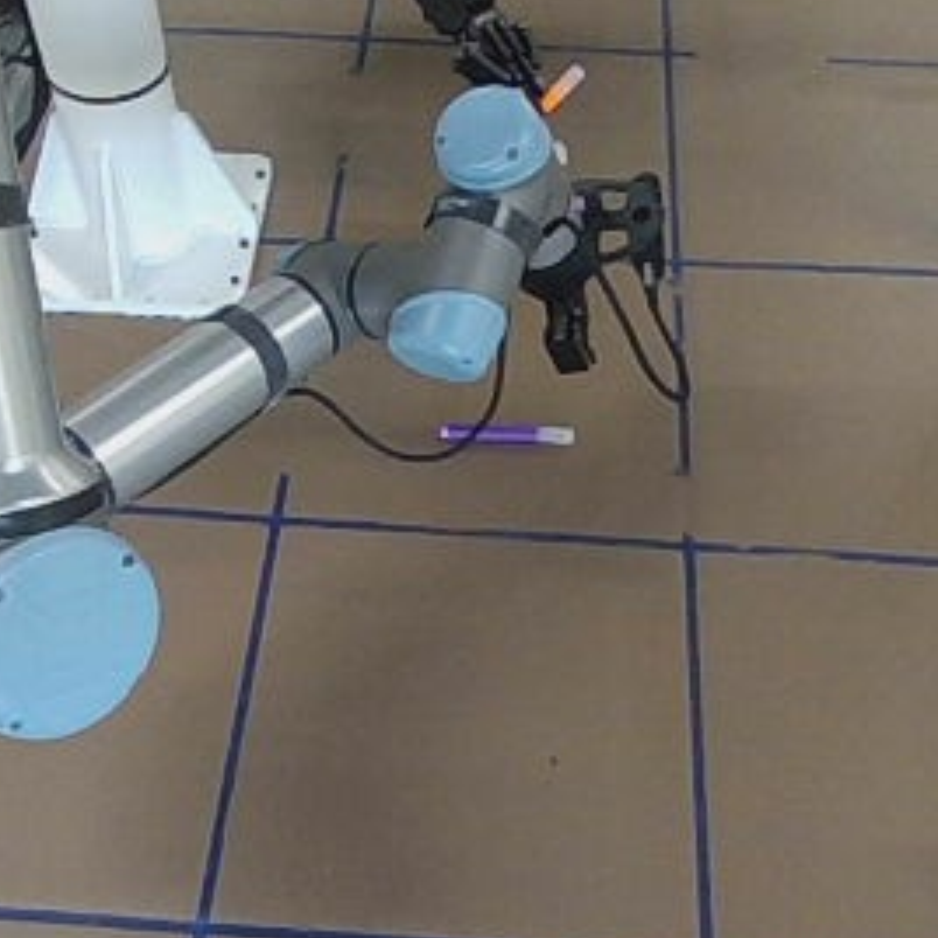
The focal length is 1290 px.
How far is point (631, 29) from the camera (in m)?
1.720
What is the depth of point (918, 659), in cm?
116.7
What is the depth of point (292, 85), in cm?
165.2
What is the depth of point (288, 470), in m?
1.294
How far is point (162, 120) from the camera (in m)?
1.327
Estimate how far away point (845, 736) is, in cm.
112.1
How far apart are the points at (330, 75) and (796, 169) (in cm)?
60.1
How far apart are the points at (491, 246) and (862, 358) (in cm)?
64.3
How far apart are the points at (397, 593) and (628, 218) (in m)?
0.401
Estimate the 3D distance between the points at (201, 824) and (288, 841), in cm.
7.7
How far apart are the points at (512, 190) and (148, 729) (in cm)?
55.3
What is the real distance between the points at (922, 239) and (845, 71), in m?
0.326
